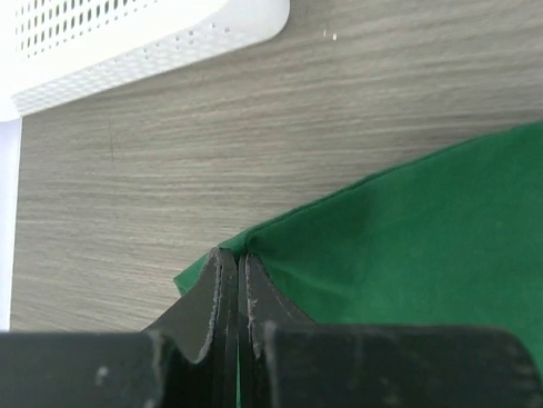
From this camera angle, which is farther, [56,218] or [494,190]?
[56,218]

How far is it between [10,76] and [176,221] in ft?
0.412

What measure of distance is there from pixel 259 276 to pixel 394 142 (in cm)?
13.3

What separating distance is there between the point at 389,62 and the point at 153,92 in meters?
0.159

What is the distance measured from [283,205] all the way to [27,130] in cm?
25.3

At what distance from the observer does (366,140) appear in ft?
0.754

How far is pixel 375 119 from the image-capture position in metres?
0.228

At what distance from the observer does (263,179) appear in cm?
25.6

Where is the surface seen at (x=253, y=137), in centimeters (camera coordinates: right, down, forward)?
(-1.1, -4.0, 26.1)

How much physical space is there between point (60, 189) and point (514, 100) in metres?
0.312

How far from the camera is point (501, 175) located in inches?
8.02

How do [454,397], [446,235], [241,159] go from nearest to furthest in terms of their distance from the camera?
[454,397]
[446,235]
[241,159]

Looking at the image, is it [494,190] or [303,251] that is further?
[303,251]

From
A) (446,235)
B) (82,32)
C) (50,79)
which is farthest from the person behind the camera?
(82,32)

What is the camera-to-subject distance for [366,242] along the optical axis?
9.10 inches

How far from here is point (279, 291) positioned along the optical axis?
107mm

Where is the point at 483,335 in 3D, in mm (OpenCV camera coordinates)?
(17, 10, 35)

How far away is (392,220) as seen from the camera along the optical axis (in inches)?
8.90

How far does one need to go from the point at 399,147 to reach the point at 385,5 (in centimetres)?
7.5

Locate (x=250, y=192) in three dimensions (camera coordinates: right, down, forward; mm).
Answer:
(-13, -6, 259)

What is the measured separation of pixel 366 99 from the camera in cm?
23.1

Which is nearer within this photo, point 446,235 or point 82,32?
point 446,235

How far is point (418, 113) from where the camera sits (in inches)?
8.63
